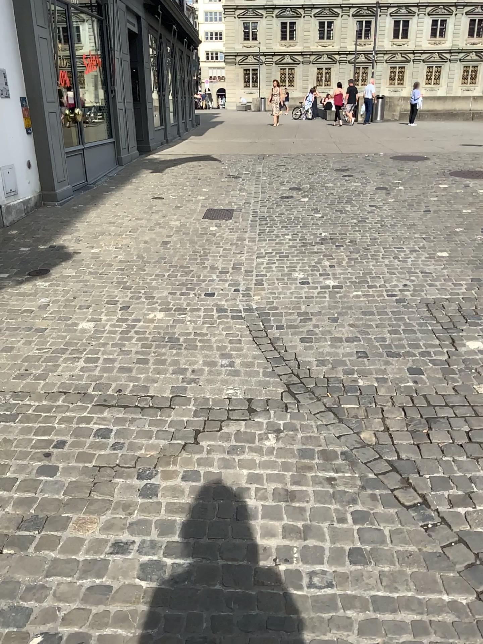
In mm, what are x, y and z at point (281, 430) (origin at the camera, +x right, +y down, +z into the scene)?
(205, 573, 2660)

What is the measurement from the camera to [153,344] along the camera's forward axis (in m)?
3.49

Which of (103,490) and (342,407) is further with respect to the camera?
(342,407)

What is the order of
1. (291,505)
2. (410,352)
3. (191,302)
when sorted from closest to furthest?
(291,505) < (410,352) < (191,302)

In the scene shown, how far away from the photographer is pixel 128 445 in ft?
8.26

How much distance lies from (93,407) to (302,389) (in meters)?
1.14

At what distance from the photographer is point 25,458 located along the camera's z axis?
2389 millimetres

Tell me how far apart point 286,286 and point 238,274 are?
19.7 inches

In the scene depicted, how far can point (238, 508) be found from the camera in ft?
7.08

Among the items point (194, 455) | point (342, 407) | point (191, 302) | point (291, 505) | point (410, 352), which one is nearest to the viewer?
point (291, 505)

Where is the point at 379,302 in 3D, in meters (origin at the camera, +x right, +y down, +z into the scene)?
(1.07, -0.10, 4.12)

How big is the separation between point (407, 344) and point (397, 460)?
1.18 m

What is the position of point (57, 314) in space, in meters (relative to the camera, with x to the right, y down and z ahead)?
(-1.34, 0.00, 3.93)

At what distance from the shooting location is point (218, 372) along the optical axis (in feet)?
10.4

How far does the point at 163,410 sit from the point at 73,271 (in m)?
2.42

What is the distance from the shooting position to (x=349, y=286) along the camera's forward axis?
4.43 meters

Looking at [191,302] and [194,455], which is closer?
[194,455]

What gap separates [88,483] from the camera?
7.39 feet

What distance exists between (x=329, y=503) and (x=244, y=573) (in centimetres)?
50

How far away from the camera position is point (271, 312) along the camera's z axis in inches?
157

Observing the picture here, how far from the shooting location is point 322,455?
2482 mm

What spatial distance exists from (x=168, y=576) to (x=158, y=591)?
65mm
